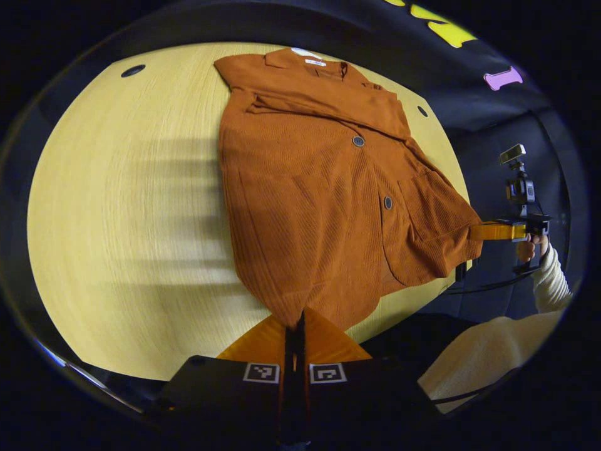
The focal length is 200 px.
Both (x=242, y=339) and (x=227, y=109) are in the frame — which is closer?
(x=242, y=339)

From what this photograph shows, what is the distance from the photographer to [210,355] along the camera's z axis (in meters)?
0.183

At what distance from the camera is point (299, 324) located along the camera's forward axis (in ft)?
0.359

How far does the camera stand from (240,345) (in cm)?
8.3

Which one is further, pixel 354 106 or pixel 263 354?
pixel 354 106

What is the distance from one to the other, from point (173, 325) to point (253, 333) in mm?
160

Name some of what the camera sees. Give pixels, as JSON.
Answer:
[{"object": "pale wooden table", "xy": [107, 207]}, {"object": "rust-orange garment", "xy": [307, 188]}]

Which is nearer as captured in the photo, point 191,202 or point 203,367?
point 203,367

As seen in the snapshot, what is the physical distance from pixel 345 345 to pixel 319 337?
0.053 ft

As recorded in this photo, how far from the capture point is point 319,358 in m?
0.075

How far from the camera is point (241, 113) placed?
226 millimetres

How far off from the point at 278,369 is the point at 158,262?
0.632 feet

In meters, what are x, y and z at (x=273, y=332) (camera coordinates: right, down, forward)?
(-0.015, 0.070, 0.099)

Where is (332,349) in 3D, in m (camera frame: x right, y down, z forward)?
(0.016, 0.071, 0.081)

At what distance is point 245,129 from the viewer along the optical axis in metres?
0.219

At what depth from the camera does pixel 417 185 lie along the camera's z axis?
0.353 m

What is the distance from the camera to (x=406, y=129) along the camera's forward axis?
372mm

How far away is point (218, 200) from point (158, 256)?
10.3 cm
